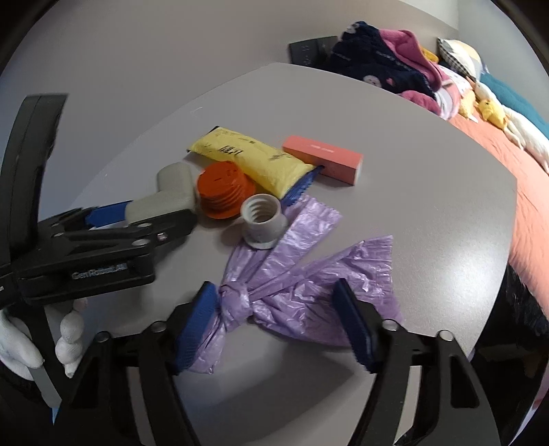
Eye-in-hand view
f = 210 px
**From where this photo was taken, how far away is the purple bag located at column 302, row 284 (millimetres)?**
121 millimetres

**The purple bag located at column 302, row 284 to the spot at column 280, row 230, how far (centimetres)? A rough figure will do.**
4 centimetres

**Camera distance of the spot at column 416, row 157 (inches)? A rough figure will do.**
6 inches

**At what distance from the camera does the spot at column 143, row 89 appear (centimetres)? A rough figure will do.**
24 centimetres

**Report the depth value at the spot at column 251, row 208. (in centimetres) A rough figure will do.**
14 centimetres

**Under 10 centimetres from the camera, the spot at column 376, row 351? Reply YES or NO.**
YES

